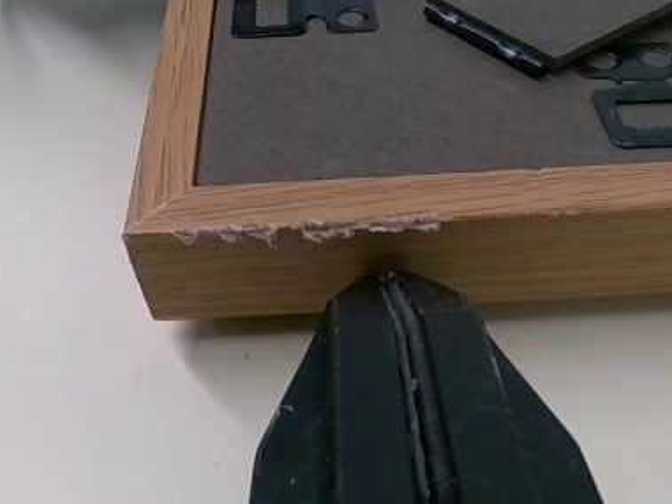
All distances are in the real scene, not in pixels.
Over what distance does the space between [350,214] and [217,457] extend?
0.04m

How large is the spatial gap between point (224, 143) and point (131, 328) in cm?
3.9

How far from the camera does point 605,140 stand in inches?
4.44

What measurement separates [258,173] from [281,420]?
0.154 ft

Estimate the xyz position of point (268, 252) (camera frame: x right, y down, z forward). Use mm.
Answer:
(-10, 0, 99)

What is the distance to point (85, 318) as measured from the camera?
0.422 ft

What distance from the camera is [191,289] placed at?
10.7 cm

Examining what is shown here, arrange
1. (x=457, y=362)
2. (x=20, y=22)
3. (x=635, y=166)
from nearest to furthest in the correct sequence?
(x=457, y=362) → (x=635, y=166) → (x=20, y=22)

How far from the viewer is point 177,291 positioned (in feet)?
0.35

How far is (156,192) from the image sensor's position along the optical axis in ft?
0.34

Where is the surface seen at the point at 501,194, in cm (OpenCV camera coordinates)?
(2.4, -0.8, 10.0)

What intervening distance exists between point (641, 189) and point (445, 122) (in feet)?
0.11

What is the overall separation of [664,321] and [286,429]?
0.09 m

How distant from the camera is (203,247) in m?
0.10

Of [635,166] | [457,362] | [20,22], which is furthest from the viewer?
[20,22]

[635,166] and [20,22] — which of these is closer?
[635,166]

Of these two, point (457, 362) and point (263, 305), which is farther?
point (263, 305)

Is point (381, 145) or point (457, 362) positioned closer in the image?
point (457, 362)

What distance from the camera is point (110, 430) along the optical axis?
113 millimetres

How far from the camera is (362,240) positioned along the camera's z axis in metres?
0.10

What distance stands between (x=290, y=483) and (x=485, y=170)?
0.200ft

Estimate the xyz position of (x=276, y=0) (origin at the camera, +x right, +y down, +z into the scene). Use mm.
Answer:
(-13, -56, 152)

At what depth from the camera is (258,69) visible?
130mm
